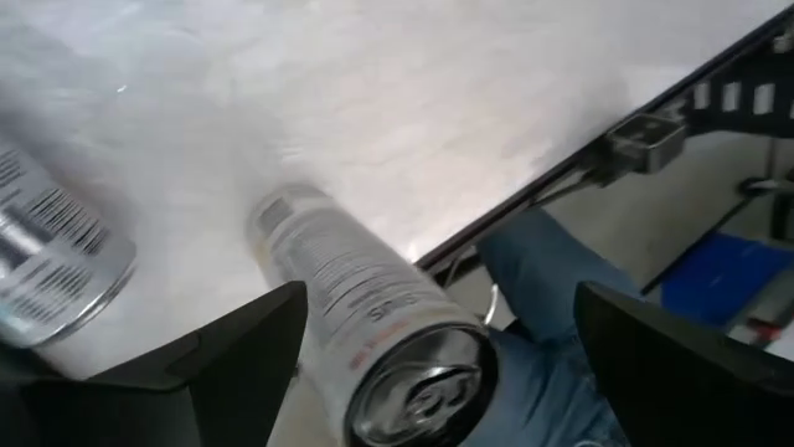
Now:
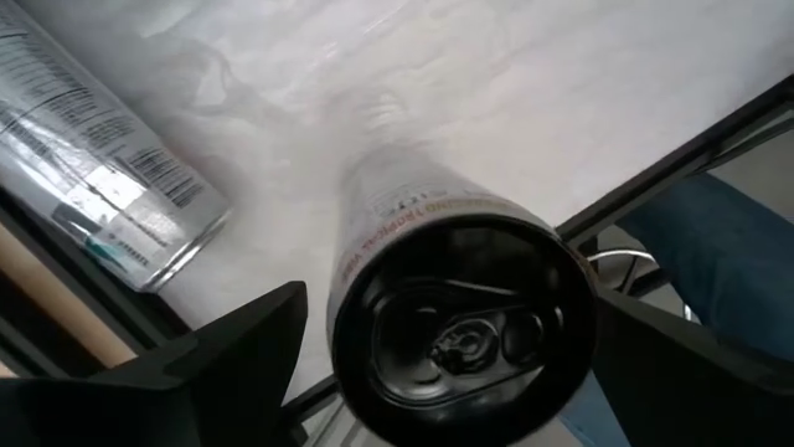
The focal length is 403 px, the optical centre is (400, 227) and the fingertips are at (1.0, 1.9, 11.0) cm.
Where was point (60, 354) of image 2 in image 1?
out of view
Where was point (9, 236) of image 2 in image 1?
out of view
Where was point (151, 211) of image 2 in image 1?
[55, 266]
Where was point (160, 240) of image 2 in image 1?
[68, 295]
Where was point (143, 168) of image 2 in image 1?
[42, 217]
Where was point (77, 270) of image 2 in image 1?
out of view
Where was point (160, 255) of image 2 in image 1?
[68, 309]
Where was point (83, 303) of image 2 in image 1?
out of view
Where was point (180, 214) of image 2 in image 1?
[90, 265]
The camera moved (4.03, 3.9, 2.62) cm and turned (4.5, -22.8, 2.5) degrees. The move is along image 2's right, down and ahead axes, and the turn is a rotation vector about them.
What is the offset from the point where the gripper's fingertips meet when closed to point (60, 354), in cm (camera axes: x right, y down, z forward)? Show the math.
In image 1: out of view, so can't triangulate
Estimated depth ≈ 21.5 cm
Right of the camera ≈ -18.4 cm
Down from the camera ≈ 6.9 cm
Offset = (right, down, depth) - fingertips = (-18.4, 6.9, 21.5) - (1.0, 1.9, 11.0) = (-19.4, 5.0, 10.5) cm
Between the fingers? no
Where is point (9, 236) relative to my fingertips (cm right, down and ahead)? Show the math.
In image 1: out of view, so can't triangulate
Estimated depth ≈ 20.3 cm
Right of the camera ≈ -20.0 cm
Down from the camera ≈ 0.4 cm
Offset = (right, down, depth) - fingertips = (-20.0, 0.4, 20.3) - (1.0, 1.9, 11.0) = (-21.0, -1.5, 9.3) cm
Between the fingers? no
